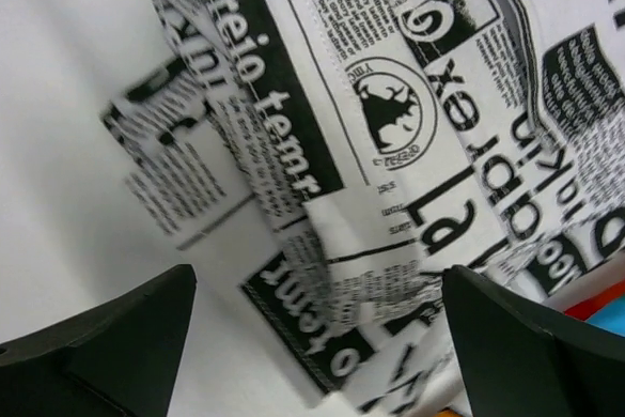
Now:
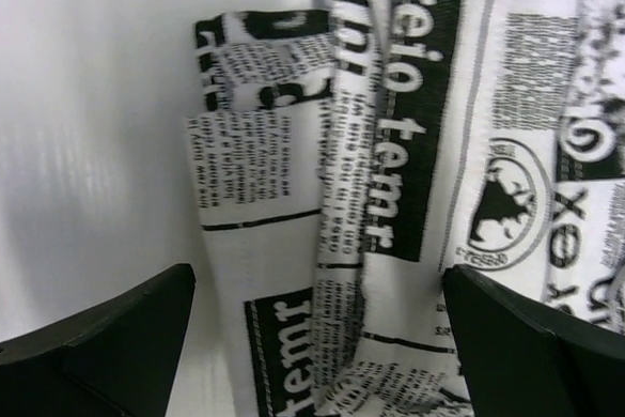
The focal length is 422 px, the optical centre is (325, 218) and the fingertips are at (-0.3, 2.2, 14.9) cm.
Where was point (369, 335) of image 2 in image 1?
[333, 260]
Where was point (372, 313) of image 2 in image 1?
[328, 243]
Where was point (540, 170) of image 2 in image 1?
[403, 67]
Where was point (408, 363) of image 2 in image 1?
[380, 265]
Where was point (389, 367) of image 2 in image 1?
[366, 276]
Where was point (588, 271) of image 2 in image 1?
[498, 119]
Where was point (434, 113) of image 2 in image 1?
[288, 78]
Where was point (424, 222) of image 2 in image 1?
[331, 157]
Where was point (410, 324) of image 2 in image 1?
[366, 237]
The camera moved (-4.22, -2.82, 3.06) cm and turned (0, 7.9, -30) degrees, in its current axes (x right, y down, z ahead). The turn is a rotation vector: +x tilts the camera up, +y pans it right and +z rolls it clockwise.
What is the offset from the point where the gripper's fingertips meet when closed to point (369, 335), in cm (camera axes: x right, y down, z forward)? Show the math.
Same point in image 1: (333, 260)
Lens distortion: small
Without the rotation = (333, 260) rotated by (0, -7.9, 30) degrees = (255, 244)
Disparity in x = 255 − 369 = -114 px
Pixels from centre = 255 − 325 = -70 px
Depth = (focal length × move right − pixels from centre × move ahead) ÷ disparity = (422 × (-4.22) − (-70) × 3.06) ÷ (-114) = (-1780.84 − (-214.2)) ÷ (-114) = -1566.64 ÷ (-114) = 13.7 cm
Right of the camera = (x − centre x) × depth ÷ focal length = (369 − 325) × 13.7 ÷ 422 = 1.4 cm
Down from the camera = (y − centre y) × depth ÷ focal length = (335 − 218) × 13.7 ÷ 422 = 3.8 cm
From the fingertips = (right, down, depth) − fingertips = (1.4, 3.8, 13.7) − (-0.3, 2.2, 14.9) = (1.7, 1.6, -1.2) cm
Between the fingers? yes
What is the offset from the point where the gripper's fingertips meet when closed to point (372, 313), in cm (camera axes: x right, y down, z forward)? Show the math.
Same point in image 1: (328, 243)
Lens distortion: small
Without the rotation = (328, 243) rotated by (0, -7.9, 30) degrees = (259, 226)
Disparity in x = 259 − 372 = -113 px
Pixels from centre = 259 − 325 = -66 px
Depth = (focal length × move right − pixels from centre × move ahead) ÷ disparity = (422 × (-4.22) − (-66) × 3.06) ÷ (-113) = (-1780.84 − (-201.96)) ÷ (-113) = -1578.88 ÷ (-113) = 14.0 cm
Right of the camera = (x − centre x) × depth ÷ focal length = (372 − 325) × 14.0 ÷ 422 = 1.6 cm
Down from the camera = (y − centre y) × depth ÷ focal length = (313 − 218) × 14.0 ÷ 422 = 3.2 cm
From the fingertips = (right, down, depth) − fingertips = (1.6, 3.2, 14.0) − (-0.3, 2.2, 14.9) = (1.9, 1.0, -0.9) cm
Between the fingers? yes
